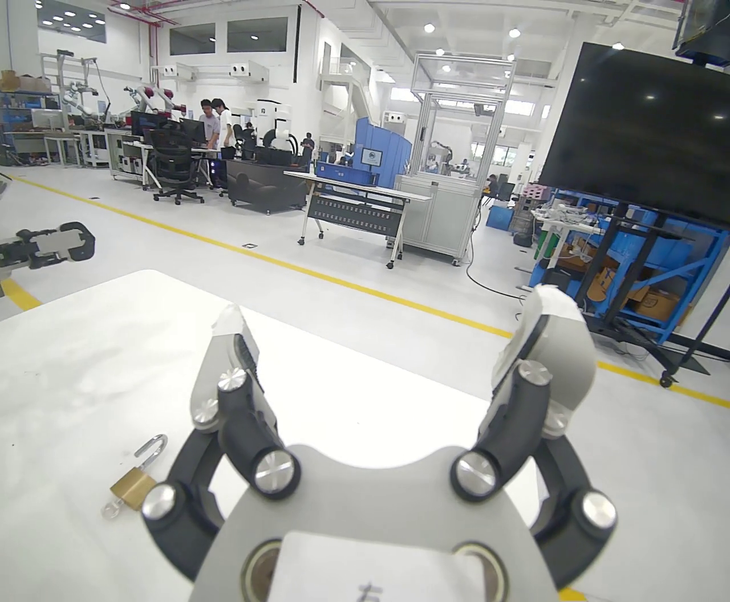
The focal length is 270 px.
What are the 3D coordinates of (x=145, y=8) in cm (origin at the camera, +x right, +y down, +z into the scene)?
(-511.1, -623.6, 524.7)

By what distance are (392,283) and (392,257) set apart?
17.95 inches

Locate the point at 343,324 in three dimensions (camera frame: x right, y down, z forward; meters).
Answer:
(-0.172, 0.270, 1.847)

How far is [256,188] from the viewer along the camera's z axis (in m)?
4.364

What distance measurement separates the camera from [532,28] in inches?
180.17

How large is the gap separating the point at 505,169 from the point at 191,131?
659.3 centimetres

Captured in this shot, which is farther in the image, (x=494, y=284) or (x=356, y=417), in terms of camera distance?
(x=494, y=284)

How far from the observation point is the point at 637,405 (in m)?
1.473

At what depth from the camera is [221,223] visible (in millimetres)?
3560

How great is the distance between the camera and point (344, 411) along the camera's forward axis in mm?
426

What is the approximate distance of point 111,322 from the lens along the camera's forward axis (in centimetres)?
51.8

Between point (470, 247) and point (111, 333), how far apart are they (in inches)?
171.91

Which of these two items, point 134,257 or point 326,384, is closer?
point 326,384

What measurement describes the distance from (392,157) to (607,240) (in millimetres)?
5584

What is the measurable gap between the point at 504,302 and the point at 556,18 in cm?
543.0

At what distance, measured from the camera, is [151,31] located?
19.261ft

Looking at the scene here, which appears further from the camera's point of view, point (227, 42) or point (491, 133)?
point (227, 42)

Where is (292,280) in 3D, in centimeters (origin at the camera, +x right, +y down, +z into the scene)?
(-65.5, -3.7, 232.5)

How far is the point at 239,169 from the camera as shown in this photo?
4.338 meters

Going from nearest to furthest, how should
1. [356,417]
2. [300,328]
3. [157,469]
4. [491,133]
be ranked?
1. [157,469]
2. [356,417]
3. [300,328]
4. [491,133]

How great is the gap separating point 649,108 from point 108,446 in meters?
2.502

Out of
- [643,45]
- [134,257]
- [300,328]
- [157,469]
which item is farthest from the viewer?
[643,45]

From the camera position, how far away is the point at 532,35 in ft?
15.577
